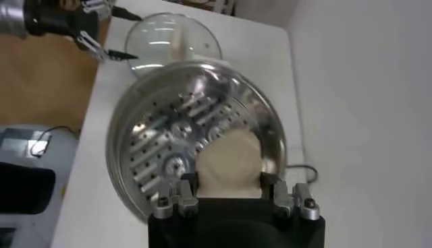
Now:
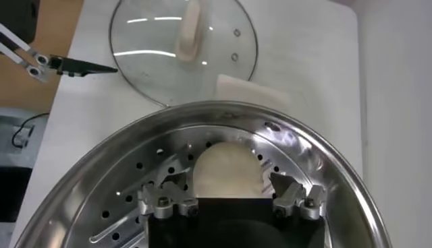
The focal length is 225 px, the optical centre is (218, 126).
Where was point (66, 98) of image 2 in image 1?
[99, 89]
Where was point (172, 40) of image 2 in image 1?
[165, 53]
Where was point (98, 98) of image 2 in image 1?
[119, 88]
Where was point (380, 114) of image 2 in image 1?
[305, 90]
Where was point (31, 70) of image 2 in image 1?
[101, 56]
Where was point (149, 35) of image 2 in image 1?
[150, 50]
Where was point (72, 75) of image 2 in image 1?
[116, 59]
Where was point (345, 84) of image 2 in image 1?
[283, 75]
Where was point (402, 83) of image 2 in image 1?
[314, 68]
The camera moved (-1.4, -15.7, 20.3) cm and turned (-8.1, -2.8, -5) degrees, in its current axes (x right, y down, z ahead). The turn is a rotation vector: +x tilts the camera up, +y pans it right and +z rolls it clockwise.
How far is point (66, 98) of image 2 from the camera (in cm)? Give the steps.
Match in image 1: (99, 89)
Lens distortion: small
Corrected for the turn = (99, 89) rotated by (8.1, 2.8, 5) degrees = (114, 47)
Parallax in y = 47 - 98 = -51 px
Pixels from centre = 47 - 126 = -79 px
Depth = (focal length · move down - pixels from centre · move ahead) / parallax = (225 · (-15.7) - (-79) · 20.3) / (-51) = (-3532.5 - (-1603.7)) / (-51) = -1928.8 / (-51) = 37.8 cm
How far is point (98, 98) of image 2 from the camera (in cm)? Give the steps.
Match in image 1: (119, 88)
Lens distortion: small
Corrected for the turn = (119, 88) rotated by (8.1, 2.8, 5) degrees = (134, 47)
Parallax in y = 47 - 98 = -51 px
Pixels from centre = 47 - 126 = -79 px
Depth = (focal length · move down - pixels from centre · move ahead) / parallax = (225 · (-15.7) - (-79) · 20.3) / (-51) = (-3532.5 - (-1603.7)) / (-51) = -1928.8 / (-51) = 37.8 cm
